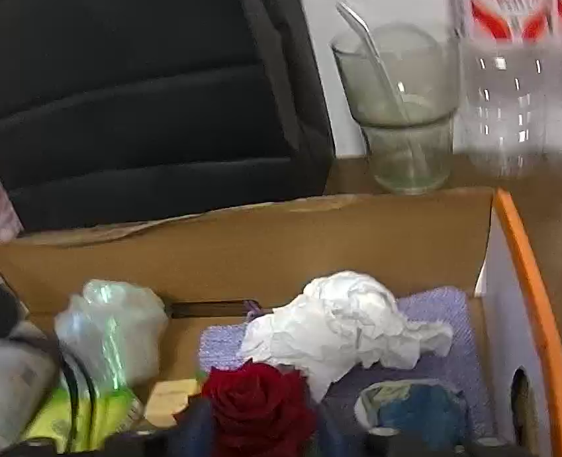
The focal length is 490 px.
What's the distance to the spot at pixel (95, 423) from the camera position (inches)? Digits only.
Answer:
8.3
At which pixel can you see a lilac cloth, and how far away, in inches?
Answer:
(453, 339), 8.6 inches
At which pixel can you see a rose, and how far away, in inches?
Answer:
(261, 415), 7.2 inches
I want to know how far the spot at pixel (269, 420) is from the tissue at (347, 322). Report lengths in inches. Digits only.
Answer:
2.1
